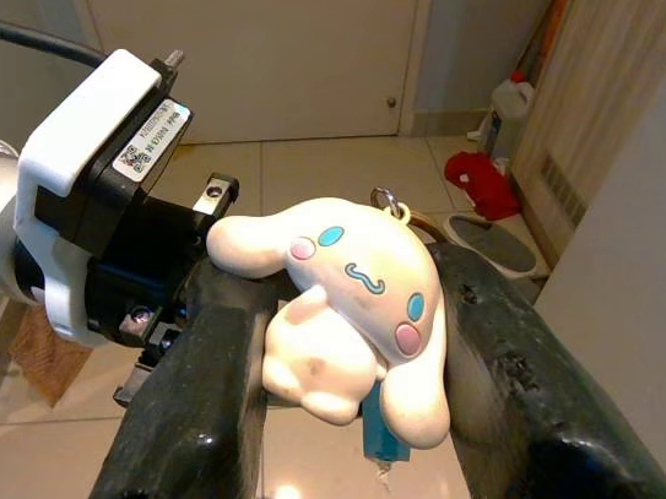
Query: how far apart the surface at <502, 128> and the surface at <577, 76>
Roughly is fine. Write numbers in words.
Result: twenty-six centimetres
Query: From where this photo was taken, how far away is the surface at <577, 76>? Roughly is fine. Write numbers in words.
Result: ninety-eight centimetres
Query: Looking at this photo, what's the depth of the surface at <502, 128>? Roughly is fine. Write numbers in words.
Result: one hundred twenty-three centimetres
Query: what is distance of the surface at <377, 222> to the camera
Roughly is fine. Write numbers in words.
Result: ten centimetres
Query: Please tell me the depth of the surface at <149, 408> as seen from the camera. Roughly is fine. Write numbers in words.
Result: six centimetres
